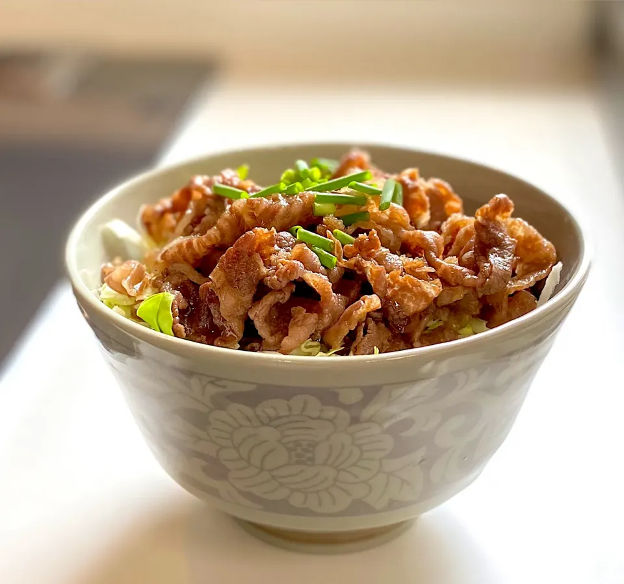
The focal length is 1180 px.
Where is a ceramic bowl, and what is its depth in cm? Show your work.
Pixel: (331, 405)
Edge pixels: (125, 389), (534, 373)
Apparent size = √((534 − 125)² + (389 − 373)²) = 409 px
True size ≈ 11.9 cm
Depth = focal length × true size ÷ apparent size = 1180 × 11.9 ÷ 409 = 34.3 cm
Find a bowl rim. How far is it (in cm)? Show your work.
Pixel: (302, 359)
Edge pixels: (68, 269), (583, 281)
Apparent size = √((583 − 68)² + (281 − 269)²) = 515 px
True size ≈ 14.6 cm
Depth = focal length × true size ÷ apparent size = 1180 × 14.6 ÷ 515 = 33.5 cm
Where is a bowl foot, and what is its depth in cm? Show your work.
Pixel: (325, 537)
Edge pixels: (236, 521), (408, 528)
Apparent size = √((408 − 236)² + (528 − 521)²) = 172 px
True size ≈ 5.4 cm
Depth = focal length × true size ÷ apparent size = 1180 × 5.4 ÷ 172 = 37.0 cm
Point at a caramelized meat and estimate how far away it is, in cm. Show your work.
Pixel: (348, 296)
Edge pixels: (104, 267), (553, 264)
Apparent size = √((553 − 104)² + (267 − 264)²) = 449 px
True size ≈ 13.9 cm
Depth = focal length × true size ÷ apparent size = 1180 × 13.9 ÷ 449 = 36.5 cm
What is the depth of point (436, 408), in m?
0.332
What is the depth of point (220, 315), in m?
0.358
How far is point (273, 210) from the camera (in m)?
0.370
